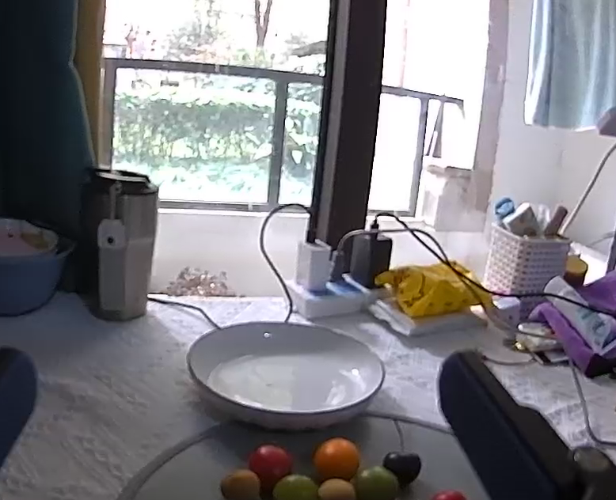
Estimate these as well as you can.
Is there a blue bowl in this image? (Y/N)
Y
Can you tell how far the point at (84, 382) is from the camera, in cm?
38.8 cm
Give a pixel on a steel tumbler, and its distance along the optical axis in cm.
(122, 250), 48.0 cm
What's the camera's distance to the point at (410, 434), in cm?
38.6 cm
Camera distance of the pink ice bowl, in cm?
This photo doesn't show any pink ice bowl.
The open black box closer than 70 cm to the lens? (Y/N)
There isn't an open black box in this view.
